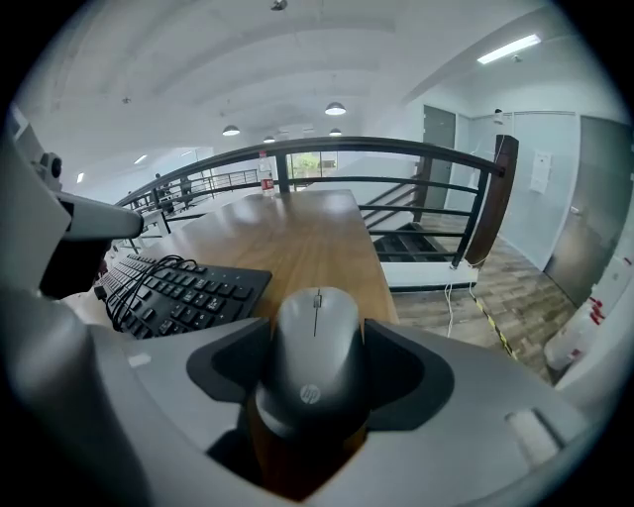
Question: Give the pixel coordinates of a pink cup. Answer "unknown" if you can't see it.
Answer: unknown

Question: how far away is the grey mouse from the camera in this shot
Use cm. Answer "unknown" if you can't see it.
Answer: Around 6.4 centimeters.

